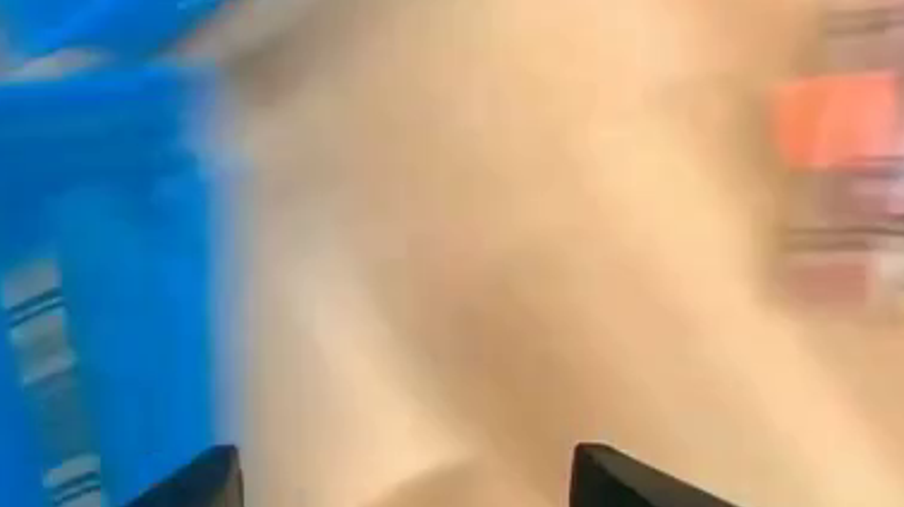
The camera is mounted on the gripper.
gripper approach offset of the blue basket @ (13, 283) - 15.9 centimeters
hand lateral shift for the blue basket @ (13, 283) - left: 12.5 centimeters
